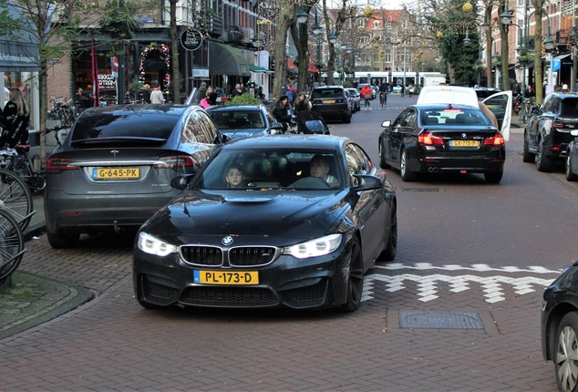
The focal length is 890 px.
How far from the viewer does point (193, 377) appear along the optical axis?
5.53 meters

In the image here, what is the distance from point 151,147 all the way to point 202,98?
23.1 metres

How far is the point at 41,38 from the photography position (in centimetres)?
1484

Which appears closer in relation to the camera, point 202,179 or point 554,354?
point 554,354

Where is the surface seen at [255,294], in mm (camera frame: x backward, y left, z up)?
(-6715, 251, -747)

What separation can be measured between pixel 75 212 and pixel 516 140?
2344 cm

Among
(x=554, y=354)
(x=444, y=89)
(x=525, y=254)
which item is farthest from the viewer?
(x=444, y=89)

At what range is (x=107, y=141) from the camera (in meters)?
9.85

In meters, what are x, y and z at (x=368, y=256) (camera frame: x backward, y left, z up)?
(-8.10, -0.73, -0.55)

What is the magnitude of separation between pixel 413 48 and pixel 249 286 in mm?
66728

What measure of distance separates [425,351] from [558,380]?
1243mm

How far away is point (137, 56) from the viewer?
139ft

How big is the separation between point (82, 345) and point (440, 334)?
2.61 metres

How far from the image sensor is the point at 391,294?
26.2 ft

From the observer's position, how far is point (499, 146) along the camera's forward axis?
1684 centimetres

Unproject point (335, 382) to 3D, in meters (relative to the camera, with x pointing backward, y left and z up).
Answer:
(-5.42, -0.29, -1.14)

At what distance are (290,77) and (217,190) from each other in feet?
208

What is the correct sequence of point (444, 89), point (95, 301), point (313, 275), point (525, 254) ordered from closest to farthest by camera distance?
point (313, 275), point (95, 301), point (525, 254), point (444, 89)

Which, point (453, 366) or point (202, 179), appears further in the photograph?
point (202, 179)

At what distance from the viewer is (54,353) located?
6.18 metres

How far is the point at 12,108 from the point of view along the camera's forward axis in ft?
54.1

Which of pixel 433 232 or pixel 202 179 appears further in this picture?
pixel 433 232

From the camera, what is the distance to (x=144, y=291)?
7035 millimetres
